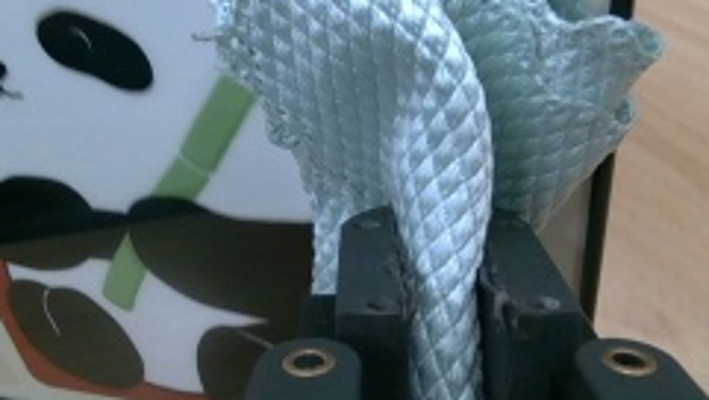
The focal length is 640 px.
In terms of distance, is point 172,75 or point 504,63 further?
point 172,75

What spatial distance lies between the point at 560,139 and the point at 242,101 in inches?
1.82

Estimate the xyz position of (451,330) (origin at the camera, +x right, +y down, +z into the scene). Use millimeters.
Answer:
(13, 17, 81)

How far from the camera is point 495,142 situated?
0.299 ft

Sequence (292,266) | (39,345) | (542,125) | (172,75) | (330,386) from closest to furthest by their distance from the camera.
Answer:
(330,386) < (542,125) < (172,75) < (292,266) < (39,345)

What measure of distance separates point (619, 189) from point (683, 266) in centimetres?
3.4

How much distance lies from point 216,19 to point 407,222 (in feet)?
0.12

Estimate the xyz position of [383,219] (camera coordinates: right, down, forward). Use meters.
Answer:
(0.004, 0.003, 0.094)

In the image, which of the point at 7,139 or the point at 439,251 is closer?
the point at 439,251

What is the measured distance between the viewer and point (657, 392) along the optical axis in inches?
2.49

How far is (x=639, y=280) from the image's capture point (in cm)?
19.2

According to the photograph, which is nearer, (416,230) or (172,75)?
(416,230)

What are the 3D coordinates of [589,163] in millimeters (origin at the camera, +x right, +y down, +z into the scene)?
(33, -5, 87)

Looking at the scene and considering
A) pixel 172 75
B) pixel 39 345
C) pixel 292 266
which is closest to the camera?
pixel 172 75

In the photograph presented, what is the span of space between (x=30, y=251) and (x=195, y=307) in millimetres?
42

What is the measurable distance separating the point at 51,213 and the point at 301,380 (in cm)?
10.0

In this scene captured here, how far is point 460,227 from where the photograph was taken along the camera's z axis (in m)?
0.08

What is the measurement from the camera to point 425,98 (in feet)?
0.27

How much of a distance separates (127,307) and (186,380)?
0.03m

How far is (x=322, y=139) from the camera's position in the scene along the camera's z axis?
0.09 metres

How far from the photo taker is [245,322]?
0.494ft

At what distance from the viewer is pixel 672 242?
0.20m

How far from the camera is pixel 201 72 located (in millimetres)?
110
